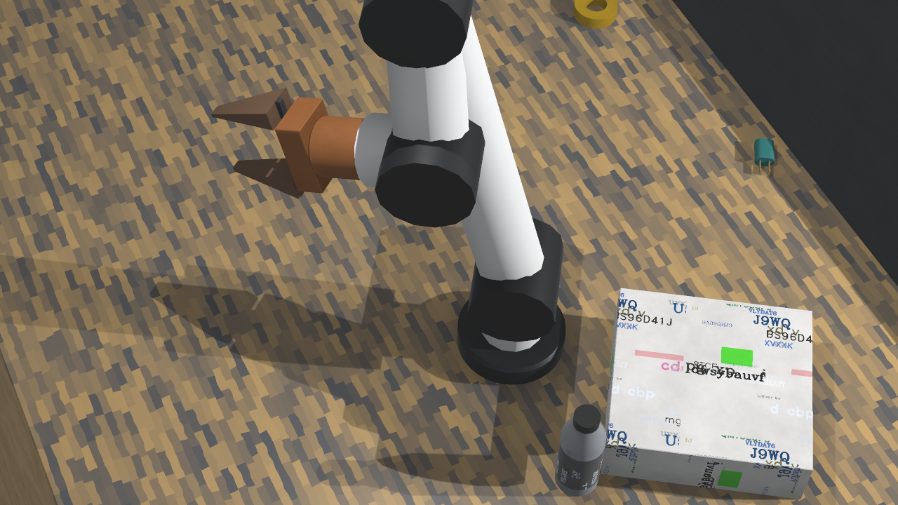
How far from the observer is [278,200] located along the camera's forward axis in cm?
207.5

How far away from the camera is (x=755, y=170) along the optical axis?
2.121 m

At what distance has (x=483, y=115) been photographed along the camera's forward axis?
158.7 cm

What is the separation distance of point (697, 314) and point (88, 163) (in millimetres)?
836

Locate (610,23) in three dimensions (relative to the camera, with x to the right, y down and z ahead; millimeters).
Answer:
(234, -332, 2277)

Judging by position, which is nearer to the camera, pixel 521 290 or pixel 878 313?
pixel 521 290

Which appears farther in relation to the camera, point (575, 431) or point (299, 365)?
point (299, 365)

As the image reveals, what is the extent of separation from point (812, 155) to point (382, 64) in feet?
2.781

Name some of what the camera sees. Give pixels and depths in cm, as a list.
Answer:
- plug [764, 153]: 211.5 cm
- box [710, 394]: 182.5 cm

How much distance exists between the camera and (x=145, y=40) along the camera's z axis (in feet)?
7.363

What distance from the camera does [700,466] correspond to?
1795 mm

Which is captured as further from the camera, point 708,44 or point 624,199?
point 708,44

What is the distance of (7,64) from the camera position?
2212 millimetres

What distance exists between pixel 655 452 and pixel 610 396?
95 mm

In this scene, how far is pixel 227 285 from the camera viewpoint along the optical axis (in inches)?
78.43

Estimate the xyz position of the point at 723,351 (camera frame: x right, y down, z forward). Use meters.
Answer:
(0.326, 0.117, 1.862)

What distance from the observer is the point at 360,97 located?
2186mm

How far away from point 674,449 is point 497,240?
12.45 inches
